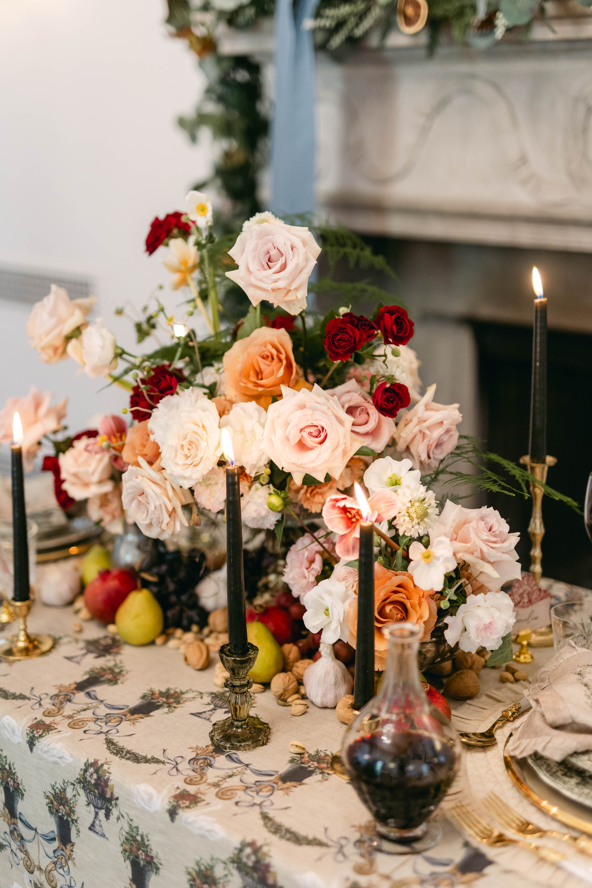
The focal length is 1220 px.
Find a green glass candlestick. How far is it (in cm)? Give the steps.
Pixel: (239, 705)
Edge pixels: (240, 750), (247, 642)
Span in pixels = √((247 − 240)² + (750 − 642)²) = 108 px
Actual span ≈ 11.3 cm
Distance = focal length × actual span ÷ span in pixels = 1220 × 11.3 ÷ 108 = 127.6 cm
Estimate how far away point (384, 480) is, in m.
1.260
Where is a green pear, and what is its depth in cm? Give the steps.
Pixel: (265, 653)
Edge pixels: (257, 620), (270, 680)
Span in pixels = √((270 − 257)² + (680 − 620)²) = 61 px
Actual span ≈ 7.0 cm
Distance = focal length × actual span ÷ span in pixels = 1220 × 7.0 ÷ 61 = 140.0 cm
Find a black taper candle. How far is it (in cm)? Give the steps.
Pixel: (366, 619)
Edge pixels: (360, 708), (367, 521)
Span in pixels = √((367 − 360)² + (708 − 521)²) = 187 px
Actual span ≈ 17.6 cm
Distance = focal length × actual span ÷ span in pixels = 1220 × 17.6 ÷ 187 = 114.8 cm
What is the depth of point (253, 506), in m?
1.358
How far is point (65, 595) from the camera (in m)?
1.601
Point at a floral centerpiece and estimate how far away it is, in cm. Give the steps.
Pixel: (290, 427)
Edge pixels: (55, 290), (512, 614)
Span in pixels = √((512 − 55)² + (614 − 290)²) = 560 px
Actual span ≈ 62.5 cm
Distance = focal length × actual span ÷ span in pixels = 1220 × 62.5 ÷ 560 = 136.2 cm
